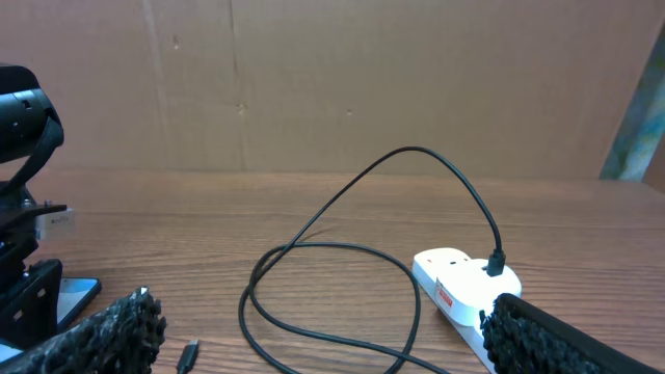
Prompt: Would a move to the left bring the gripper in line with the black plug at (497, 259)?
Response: no

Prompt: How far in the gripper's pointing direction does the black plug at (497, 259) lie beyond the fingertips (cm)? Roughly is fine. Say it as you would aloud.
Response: sixteen centimetres

